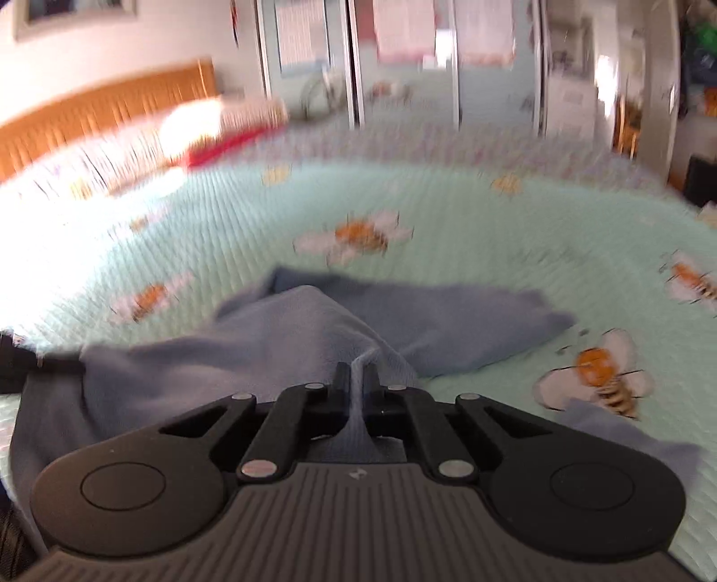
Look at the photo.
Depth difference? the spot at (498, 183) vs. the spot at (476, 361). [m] 0.413
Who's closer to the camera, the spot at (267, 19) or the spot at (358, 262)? spot at (358, 262)
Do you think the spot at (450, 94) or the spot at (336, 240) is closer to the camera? spot at (336, 240)
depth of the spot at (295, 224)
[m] 0.592
